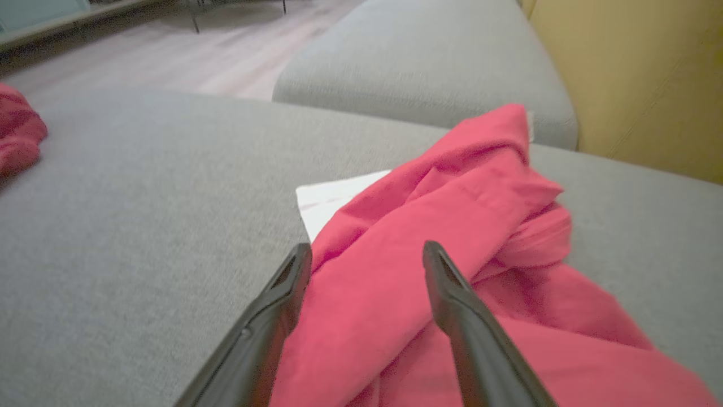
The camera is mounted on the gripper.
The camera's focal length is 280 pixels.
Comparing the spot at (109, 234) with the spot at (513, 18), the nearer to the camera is the spot at (109, 234).
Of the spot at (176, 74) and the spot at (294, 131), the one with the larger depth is the spot at (176, 74).
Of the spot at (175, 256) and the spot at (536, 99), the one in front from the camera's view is the spot at (175, 256).
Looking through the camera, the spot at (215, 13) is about 204cm away.
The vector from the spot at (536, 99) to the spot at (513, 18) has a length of 40cm.
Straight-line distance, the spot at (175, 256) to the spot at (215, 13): 265cm.
